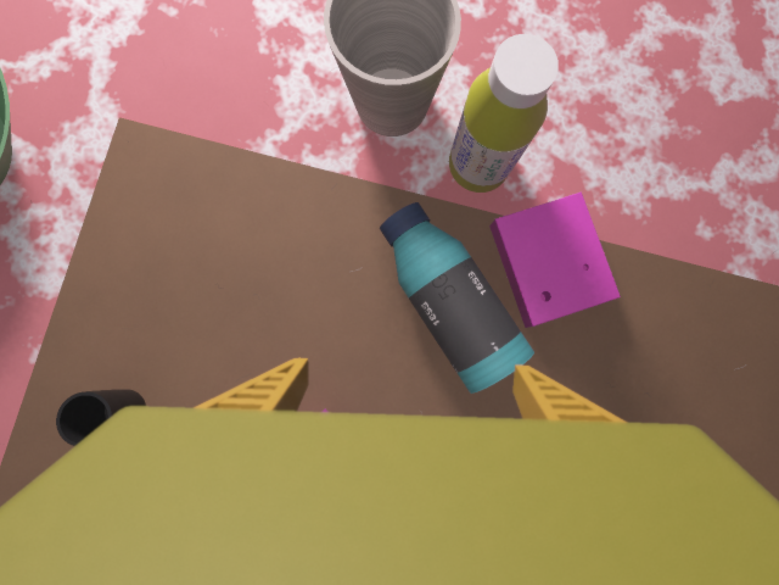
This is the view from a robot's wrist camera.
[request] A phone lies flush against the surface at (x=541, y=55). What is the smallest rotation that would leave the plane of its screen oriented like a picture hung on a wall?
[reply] Around 90 degrees.
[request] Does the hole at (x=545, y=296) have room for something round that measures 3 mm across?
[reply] Yes.
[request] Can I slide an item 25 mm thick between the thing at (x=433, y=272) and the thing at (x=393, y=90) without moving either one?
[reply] Yes.
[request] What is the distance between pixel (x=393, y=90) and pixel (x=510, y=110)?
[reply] Around 66 mm.
